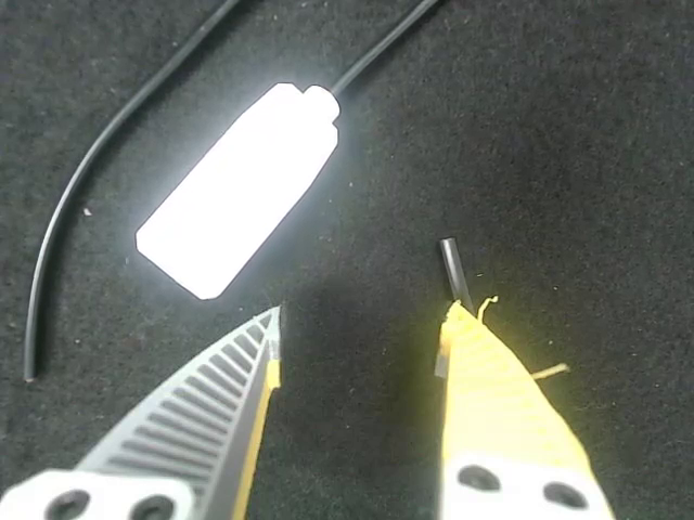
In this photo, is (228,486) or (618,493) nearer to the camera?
(228,486)

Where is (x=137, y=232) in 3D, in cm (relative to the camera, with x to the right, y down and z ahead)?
(-5.2, -0.5, 12.9)

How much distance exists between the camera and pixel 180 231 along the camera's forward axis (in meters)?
0.101

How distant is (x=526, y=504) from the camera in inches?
2.78

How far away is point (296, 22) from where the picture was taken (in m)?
0.127

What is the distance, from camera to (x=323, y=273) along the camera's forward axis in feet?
0.461

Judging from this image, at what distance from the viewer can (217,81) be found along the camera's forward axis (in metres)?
0.126

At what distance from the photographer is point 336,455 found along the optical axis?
0.151 m

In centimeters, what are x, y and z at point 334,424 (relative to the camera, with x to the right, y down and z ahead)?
(0.0, 5.2, 14.9)

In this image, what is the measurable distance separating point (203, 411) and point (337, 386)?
0.064 meters

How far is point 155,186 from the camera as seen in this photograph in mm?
128

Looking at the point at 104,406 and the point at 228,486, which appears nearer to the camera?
the point at 228,486

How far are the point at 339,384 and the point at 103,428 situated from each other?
0.220 feet

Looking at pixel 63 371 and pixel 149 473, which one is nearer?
pixel 149 473

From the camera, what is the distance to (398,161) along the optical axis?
13.8cm

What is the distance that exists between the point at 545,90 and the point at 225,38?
9.0cm

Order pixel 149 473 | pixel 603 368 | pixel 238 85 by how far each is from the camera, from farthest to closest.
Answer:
pixel 603 368, pixel 238 85, pixel 149 473

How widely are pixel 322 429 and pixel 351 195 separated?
71 millimetres

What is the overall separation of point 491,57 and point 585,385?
10.7cm

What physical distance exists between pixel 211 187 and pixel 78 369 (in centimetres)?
7.0

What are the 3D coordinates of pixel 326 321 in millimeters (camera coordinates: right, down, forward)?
(-2, 20, 143)

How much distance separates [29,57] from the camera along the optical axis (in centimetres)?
11.8

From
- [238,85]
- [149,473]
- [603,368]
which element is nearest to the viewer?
[149,473]
